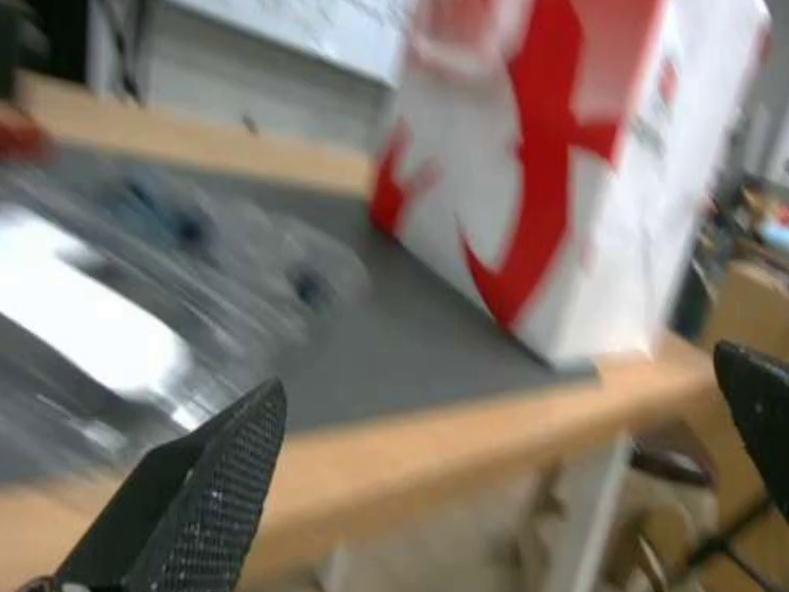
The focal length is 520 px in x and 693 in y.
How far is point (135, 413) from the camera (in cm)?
21.9
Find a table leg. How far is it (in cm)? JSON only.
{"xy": [593, 482], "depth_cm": 74.7}
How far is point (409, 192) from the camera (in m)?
0.529
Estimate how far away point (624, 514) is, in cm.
124.7
